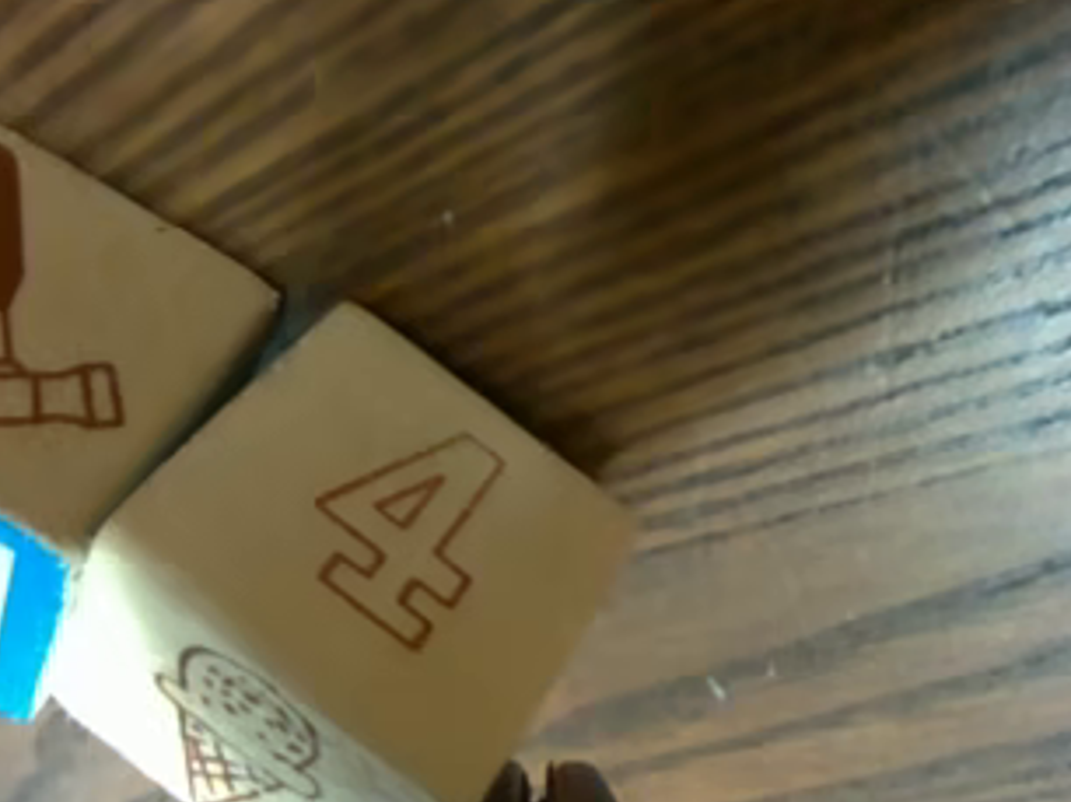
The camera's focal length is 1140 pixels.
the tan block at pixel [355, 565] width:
3.3 centimeters
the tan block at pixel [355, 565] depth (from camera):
8.4 centimeters
